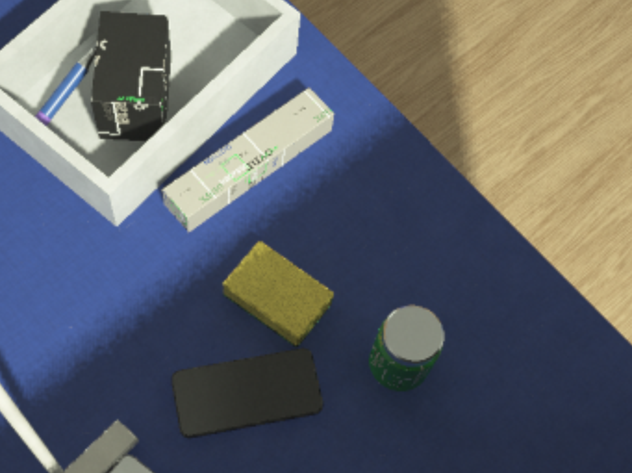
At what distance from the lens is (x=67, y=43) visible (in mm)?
1182

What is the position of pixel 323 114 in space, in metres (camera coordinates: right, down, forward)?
(0.008, -0.134, 1.154)

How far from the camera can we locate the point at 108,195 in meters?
1.054

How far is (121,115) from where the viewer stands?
3.651 ft

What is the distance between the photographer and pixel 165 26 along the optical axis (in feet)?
3.721

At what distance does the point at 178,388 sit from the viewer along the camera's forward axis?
1.039m

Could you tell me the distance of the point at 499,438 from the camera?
41.41 inches

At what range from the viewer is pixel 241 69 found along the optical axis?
1126mm

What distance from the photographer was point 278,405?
3.412ft

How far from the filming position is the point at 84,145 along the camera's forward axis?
3.782ft
